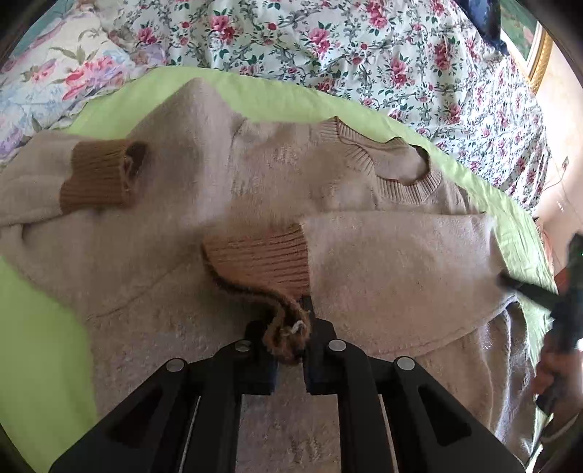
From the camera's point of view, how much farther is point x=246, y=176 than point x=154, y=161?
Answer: around 4.7 centimeters
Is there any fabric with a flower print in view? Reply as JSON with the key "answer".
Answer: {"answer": "yes"}
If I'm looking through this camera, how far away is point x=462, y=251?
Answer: around 20.5 centimeters
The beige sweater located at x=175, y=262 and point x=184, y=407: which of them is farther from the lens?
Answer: the beige sweater located at x=175, y=262
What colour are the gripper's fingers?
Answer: Black
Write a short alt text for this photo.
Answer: A black gripper pinches the sleeve of a sweater laid out on a bed.
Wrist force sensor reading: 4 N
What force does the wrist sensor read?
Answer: 4 N
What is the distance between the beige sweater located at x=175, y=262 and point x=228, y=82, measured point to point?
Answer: around 25.7 centimeters
